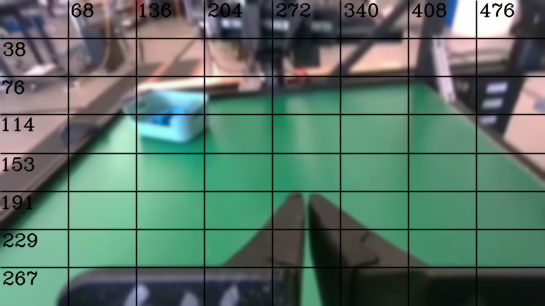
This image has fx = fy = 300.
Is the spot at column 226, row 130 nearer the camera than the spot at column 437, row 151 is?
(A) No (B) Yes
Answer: (A) No
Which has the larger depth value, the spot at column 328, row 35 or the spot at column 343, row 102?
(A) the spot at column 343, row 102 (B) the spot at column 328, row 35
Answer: (A) the spot at column 343, row 102
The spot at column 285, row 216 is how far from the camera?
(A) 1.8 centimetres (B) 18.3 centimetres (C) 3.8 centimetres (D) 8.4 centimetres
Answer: (D) 8.4 centimetres
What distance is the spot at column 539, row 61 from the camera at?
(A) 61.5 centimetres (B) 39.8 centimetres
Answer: (A) 61.5 centimetres
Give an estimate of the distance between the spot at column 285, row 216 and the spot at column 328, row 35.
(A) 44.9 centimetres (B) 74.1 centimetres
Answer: (A) 44.9 centimetres
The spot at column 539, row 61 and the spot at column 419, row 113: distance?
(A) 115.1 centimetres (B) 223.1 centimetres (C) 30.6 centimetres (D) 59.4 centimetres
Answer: (C) 30.6 centimetres
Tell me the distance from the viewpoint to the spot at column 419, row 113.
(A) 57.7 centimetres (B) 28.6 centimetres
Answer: (A) 57.7 centimetres
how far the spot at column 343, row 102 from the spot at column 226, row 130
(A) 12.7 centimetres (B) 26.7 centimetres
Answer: (B) 26.7 centimetres
